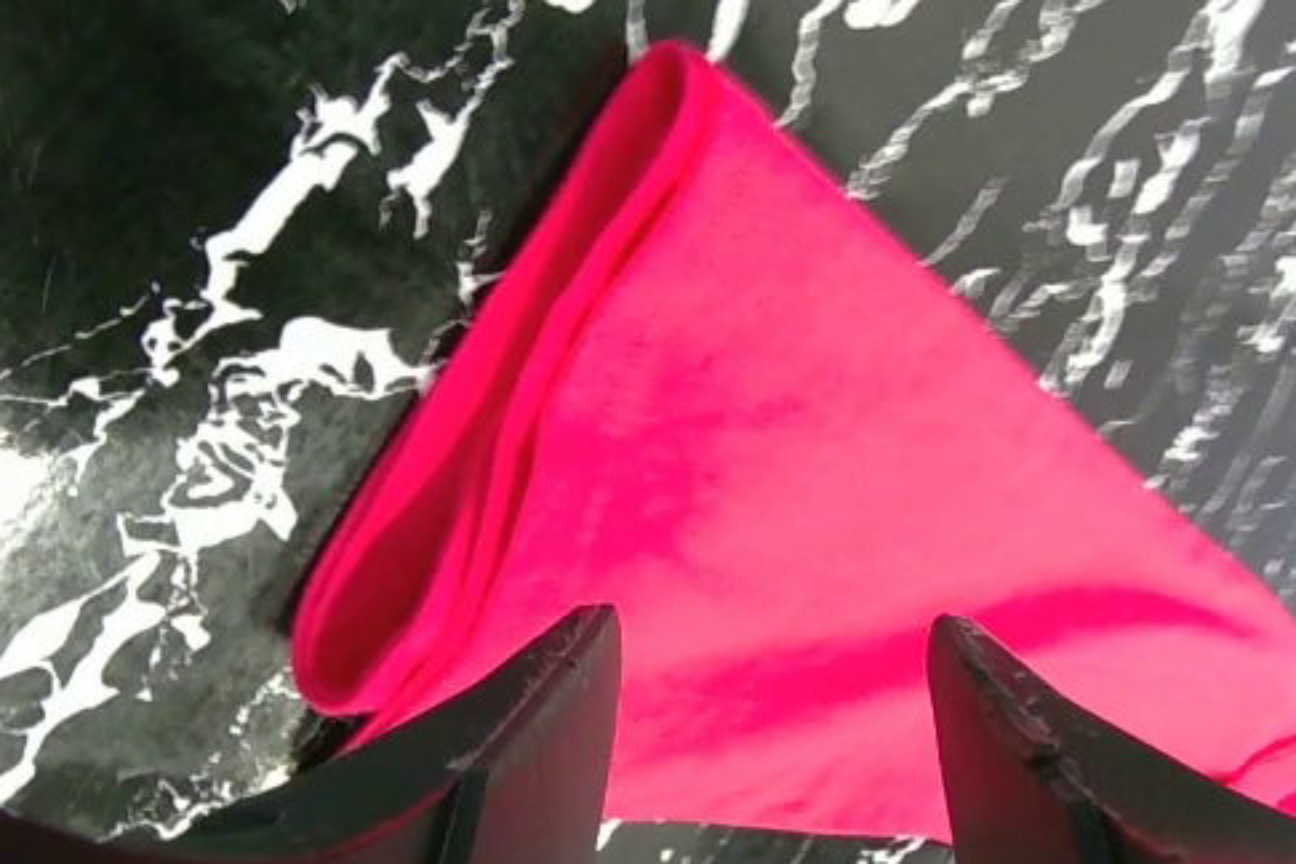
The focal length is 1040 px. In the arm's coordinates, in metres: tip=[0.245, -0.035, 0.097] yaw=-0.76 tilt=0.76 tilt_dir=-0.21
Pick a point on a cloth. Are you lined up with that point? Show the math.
Cloth: at (716, 420)
Spot straight below the gripper: (530, 449)
Offset right in the image ≈ 0.047 m
Offset up in the image ≈ -0.007 m (measured parallel to the ground, though from here the point appears above the landing spot)
Image right, in the arm's axes = (cos(yaw), sin(yaw)) = (cos(-0.76), sin(-0.76)) = (0.725, -0.689)
Image up, in the arm's axes = (-sin(yaw), cos(yaw)) = (0.689, 0.725)
Move = offset right · image right + offset up · image up = 0.047 · (0.725, -0.689) + (-0.007) · (0.689, 0.725) = (0.029, -0.037) m
Target = tip + move = (0.245, -0.035) + (0.029, -0.037) = (0.274, -0.072) m
Length of the move = √(0.029² + (-0.037)²) = 0.047 m
Lined up (within 0.02 m)? 0.047 ≥ 0.02, so no
